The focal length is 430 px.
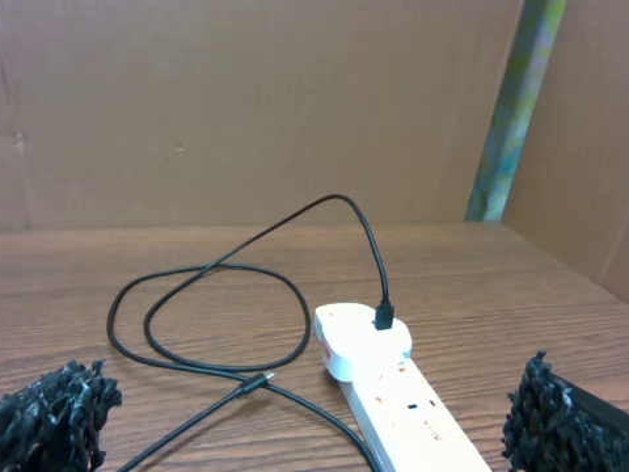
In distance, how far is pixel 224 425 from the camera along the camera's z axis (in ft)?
1.01

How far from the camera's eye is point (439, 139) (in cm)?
64.9

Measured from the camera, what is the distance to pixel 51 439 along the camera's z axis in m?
0.08

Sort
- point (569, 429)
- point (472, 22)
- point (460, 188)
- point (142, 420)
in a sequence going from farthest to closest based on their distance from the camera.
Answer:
point (460, 188), point (472, 22), point (142, 420), point (569, 429)

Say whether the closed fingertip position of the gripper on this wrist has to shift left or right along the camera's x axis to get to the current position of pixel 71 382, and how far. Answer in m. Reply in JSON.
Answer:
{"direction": "left", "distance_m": 0.047}

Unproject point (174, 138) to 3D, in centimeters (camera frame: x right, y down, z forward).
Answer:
(-18.3, -12.8, 55.6)

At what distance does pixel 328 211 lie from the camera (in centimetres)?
65.3

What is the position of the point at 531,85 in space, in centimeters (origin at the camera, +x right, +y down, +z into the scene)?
(32.9, -22.8, 64.3)

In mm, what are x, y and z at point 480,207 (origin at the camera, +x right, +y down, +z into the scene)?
(280, -48, 719)

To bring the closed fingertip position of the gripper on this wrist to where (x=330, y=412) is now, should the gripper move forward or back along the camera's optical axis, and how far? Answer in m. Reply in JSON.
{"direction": "forward", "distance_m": 0.232}

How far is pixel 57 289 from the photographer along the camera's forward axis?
1.442ft

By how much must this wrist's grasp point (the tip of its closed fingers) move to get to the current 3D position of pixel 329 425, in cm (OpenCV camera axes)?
(1.2, 10.6, 22.1)

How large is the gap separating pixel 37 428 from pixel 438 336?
0.40 meters

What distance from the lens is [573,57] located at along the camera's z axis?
582mm

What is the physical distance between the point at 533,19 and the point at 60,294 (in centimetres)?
70.9

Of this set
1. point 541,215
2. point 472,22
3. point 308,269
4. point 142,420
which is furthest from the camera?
point 541,215

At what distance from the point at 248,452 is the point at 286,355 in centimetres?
10.3

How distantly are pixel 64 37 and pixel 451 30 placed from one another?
49.1 centimetres

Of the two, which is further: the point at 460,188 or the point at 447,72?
the point at 460,188

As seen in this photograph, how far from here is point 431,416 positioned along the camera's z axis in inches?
11.76

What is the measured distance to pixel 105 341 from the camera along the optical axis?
376 mm

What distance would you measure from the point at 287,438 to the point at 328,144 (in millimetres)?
415

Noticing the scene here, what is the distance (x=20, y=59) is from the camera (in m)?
0.48

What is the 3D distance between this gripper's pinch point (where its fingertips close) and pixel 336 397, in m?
0.26

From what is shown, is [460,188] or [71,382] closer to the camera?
[71,382]

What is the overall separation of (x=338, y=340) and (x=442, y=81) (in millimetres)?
448

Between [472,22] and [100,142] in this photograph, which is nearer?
[100,142]
